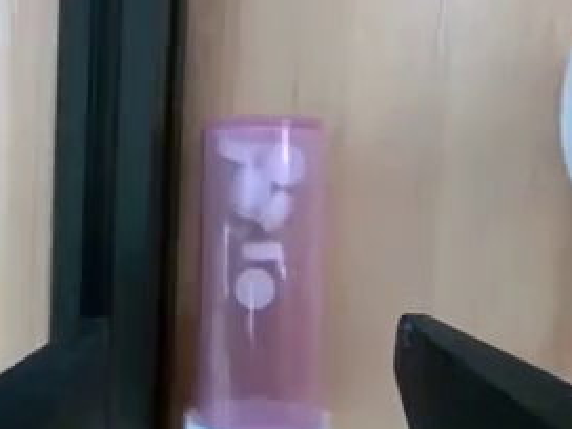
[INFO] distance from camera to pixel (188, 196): 5.6 in
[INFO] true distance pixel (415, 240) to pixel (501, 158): 0.9 in
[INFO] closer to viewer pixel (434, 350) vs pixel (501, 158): pixel (434, 350)
